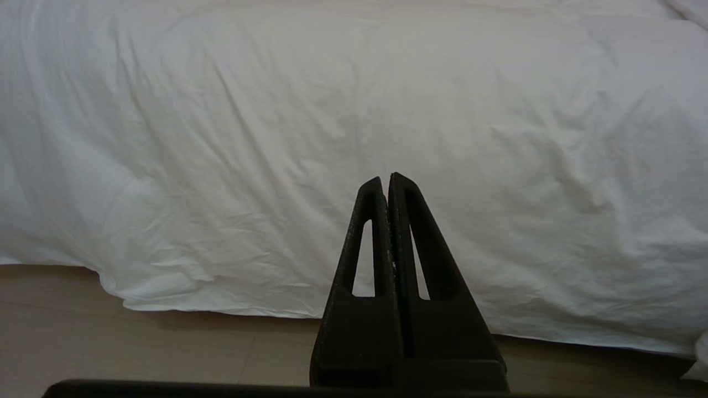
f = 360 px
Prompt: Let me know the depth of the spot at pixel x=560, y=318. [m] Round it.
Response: About 0.53 meters.

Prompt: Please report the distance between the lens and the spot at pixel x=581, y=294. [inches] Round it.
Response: About 20 inches.

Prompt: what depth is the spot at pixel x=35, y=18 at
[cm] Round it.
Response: About 54 centimeters.

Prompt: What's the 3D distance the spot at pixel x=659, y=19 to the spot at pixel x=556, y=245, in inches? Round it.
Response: About 16 inches.

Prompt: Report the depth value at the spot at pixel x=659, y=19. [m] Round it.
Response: About 0.55 meters.

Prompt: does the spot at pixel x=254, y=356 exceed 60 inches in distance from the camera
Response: No.

